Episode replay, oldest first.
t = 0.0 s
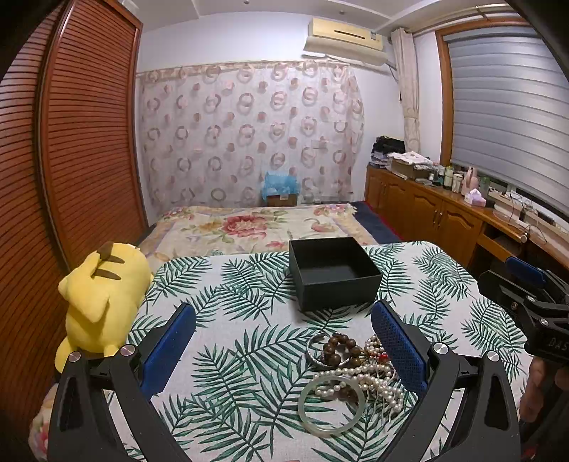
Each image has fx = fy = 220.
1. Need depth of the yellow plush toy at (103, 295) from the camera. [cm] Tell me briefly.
That's 40.9 cm.
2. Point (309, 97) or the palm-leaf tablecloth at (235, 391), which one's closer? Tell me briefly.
Closer: the palm-leaf tablecloth at (235, 391)
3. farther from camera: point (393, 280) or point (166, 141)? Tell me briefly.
Point (166, 141), I'd say.
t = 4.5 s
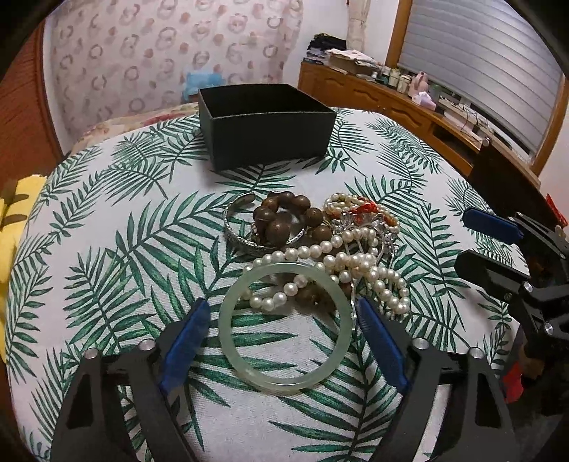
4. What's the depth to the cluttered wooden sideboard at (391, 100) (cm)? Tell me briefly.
109.2 cm, roughly.
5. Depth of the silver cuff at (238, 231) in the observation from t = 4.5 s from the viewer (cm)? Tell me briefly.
15.8 cm from the camera.
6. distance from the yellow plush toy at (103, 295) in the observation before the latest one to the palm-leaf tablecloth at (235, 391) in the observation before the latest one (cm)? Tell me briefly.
It's about 46.0 cm.
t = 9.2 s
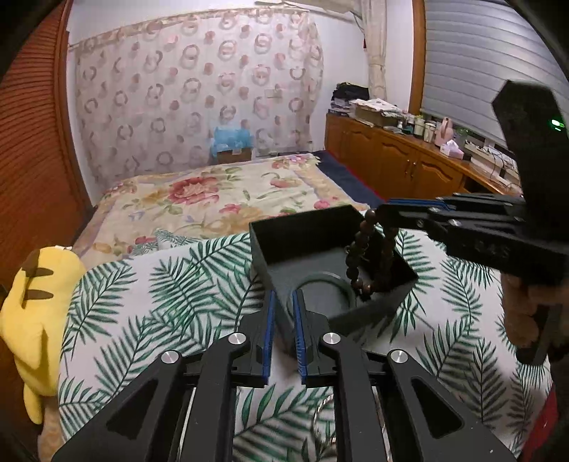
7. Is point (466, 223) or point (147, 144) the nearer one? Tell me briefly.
Point (466, 223) is closer.
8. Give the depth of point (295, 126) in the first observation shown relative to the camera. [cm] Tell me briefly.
Looks like 195.1 cm.
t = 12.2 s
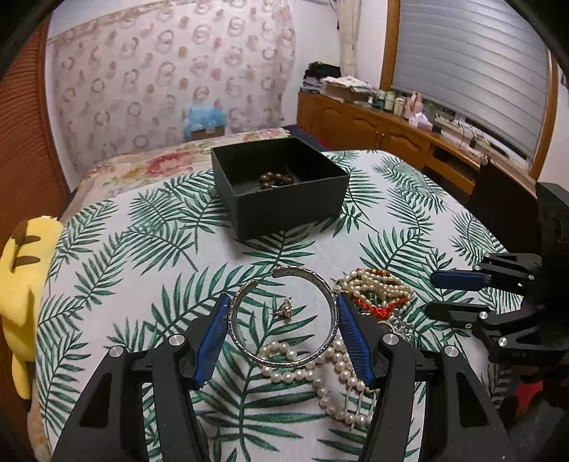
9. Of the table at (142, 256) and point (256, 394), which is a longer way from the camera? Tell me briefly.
The table at (142, 256) is deeper.
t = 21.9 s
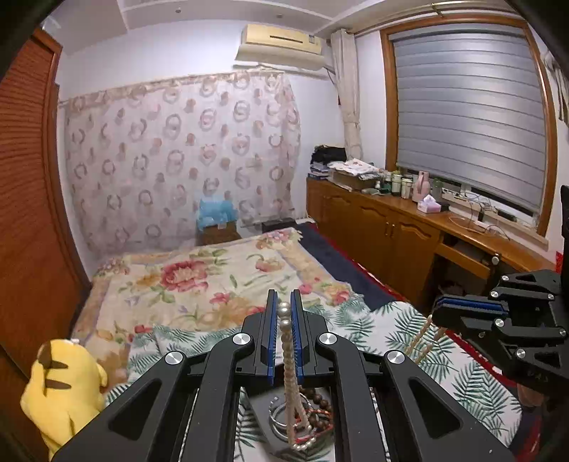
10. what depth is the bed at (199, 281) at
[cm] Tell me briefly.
Depth: 102.6 cm.
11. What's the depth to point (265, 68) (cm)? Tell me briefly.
Maybe 160.3 cm.
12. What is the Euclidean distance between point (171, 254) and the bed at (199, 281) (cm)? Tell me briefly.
Roughly 37.1 cm.
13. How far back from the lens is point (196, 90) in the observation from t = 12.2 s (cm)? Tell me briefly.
The depth is 149.3 cm.
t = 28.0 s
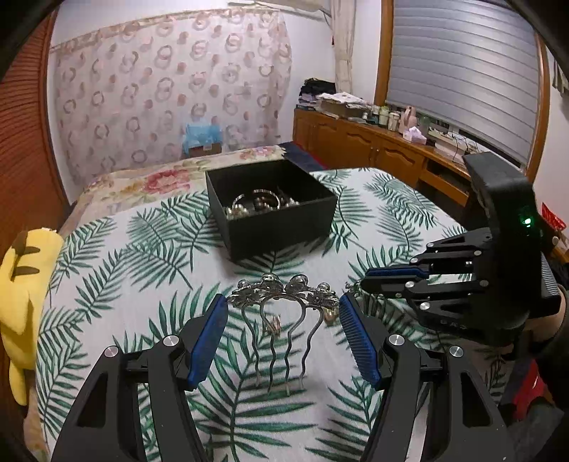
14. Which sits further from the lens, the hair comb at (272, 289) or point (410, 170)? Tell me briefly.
The farther one is point (410, 170).
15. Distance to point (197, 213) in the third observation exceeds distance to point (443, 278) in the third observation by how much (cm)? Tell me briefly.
Close to 60.7 cm.
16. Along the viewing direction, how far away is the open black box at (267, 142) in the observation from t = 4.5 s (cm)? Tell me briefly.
19.1 cm from the camera.
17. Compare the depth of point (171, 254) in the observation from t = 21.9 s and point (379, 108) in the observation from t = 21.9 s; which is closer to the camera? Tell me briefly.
Should be point (171, 254) in the observation from t = 21.9 s.
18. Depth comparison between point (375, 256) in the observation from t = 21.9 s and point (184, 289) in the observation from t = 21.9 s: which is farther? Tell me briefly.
Point (375, 256) in the observation from t = 21.9 s, I'd say.
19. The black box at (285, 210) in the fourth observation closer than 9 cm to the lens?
no
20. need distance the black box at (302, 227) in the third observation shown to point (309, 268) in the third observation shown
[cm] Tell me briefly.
~4.8 cm
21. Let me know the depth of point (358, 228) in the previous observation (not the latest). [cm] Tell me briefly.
Roughly 173.0 cm.
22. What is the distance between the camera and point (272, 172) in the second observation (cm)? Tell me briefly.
Approximately 20.5 cm.
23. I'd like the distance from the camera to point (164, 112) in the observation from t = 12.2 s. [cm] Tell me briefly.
The camera is 147.4 cm from point (164, 112) in the observation from t = 12.2 s.
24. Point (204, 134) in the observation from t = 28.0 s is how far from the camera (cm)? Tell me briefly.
About 173.1 cm from the camera.
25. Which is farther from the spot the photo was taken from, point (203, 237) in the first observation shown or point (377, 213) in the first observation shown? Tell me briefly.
Probably point (377, 213) in the first observation shown.
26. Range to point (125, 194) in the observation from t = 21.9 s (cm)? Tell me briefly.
I'd say 152.5 cm.
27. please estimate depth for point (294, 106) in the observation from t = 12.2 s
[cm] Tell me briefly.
It's about 200.6 cm away.
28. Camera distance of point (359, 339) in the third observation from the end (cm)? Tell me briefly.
Estimated at 7.9 cm.
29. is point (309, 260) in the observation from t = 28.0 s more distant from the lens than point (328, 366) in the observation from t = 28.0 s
yes
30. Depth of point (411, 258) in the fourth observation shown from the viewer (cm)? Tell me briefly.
Somewhere near 22.0 cm.
